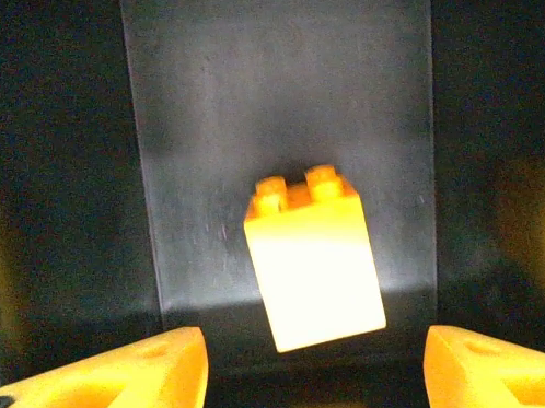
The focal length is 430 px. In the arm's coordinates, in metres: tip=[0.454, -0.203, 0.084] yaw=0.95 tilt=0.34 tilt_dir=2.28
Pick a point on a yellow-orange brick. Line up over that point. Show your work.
Yellow-orange brick: pixel (313, 261)
Where the gripper would land: (308, 310)
Gap right in the picture ≈ 0.002 m
Gap up in the picture ≈ 0.013 m
Picture right, in the arm's axes = (cos(yaw), sin(yaw)) = (cos(0.95), sin(0.95)) = (0.582, 0.813)
Picture up, in the arm's axes = (-sin(yaw), cos(yaw)) = (-0.813, 0.582)
Move = gap right · picture right + gap up · picture up = 0.002 · (0.582, 0.813) + 0.013 · (-0.813, 0.582) = (-0.009, 0.009) m
Goal = tip + move = (0.454, -0.203) + (-0.009, 0.009) = (0.445, -0.194) m
Length of the move = √((-0.009)² + 0.009²) = 0.013 m
Already lined up (within 0.02 m)? 0.013 < 0.02, so yes
